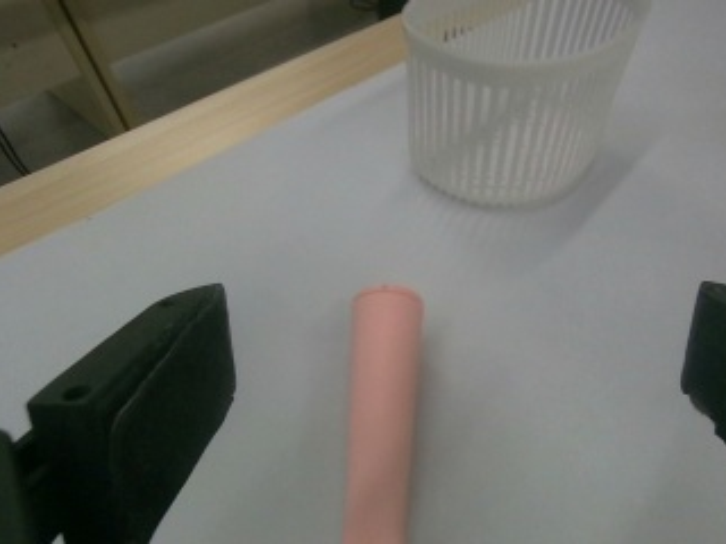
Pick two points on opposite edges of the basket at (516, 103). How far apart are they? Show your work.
Real size: about 10.7 cm
Edge pixels: (407, 103), (611, 103)
Size in the image = 611 - 407 = 204 px
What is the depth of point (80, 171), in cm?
33.9
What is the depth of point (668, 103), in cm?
35.6
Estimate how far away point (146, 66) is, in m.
1.535
